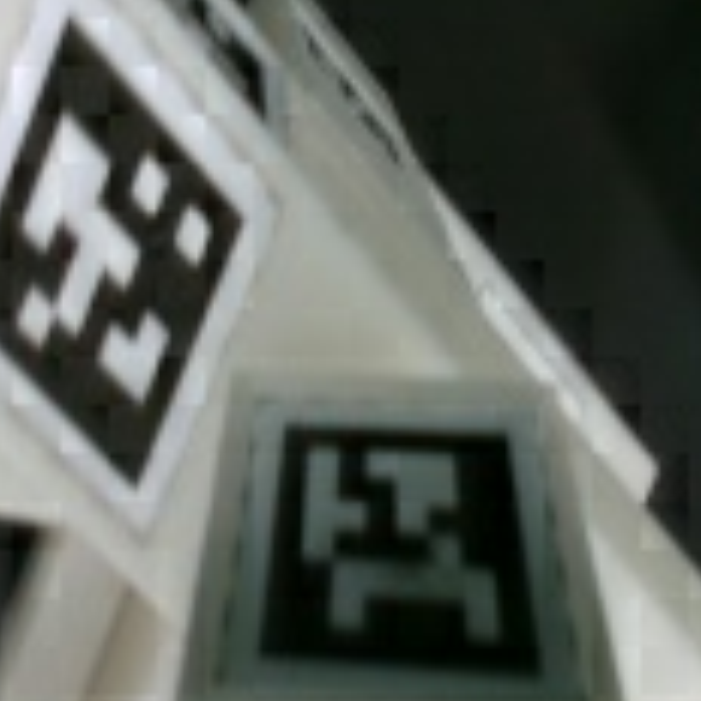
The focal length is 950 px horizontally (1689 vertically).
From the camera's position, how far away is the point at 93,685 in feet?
0.365

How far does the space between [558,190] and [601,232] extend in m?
0.012

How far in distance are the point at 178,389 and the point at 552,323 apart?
13.3 cm

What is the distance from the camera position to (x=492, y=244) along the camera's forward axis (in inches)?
8.15

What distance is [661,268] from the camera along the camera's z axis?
21.4 centimetres

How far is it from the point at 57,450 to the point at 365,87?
3.69 inches

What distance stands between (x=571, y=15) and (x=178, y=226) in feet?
0.420

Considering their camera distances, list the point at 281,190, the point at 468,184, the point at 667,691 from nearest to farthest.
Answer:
the point at 281,190
the point at 667,691
the point at 468,184

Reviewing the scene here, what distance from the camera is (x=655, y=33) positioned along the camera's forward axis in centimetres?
20.2

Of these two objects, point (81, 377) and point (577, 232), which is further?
point (577, 232)

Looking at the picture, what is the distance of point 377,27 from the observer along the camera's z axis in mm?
193

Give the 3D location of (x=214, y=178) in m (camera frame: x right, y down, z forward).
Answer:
(-0.013, -0.009, 0.091)

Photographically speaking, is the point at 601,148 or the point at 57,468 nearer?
the point at 57,468

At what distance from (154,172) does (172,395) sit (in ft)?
0.044

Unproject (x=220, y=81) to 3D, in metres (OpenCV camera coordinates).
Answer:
(-0.012, -0.014, 0.089)

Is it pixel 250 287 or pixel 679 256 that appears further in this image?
pixel 679 256

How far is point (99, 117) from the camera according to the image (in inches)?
3.47

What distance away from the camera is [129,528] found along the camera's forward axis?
98 mm

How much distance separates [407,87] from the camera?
0.197m

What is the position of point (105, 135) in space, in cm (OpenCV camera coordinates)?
(-2.3, -1.1, 8.9)

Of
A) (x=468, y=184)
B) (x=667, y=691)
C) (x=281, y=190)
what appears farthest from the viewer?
(x=468, y=184)

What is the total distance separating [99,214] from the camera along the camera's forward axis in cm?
9.0

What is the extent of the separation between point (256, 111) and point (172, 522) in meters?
0.026
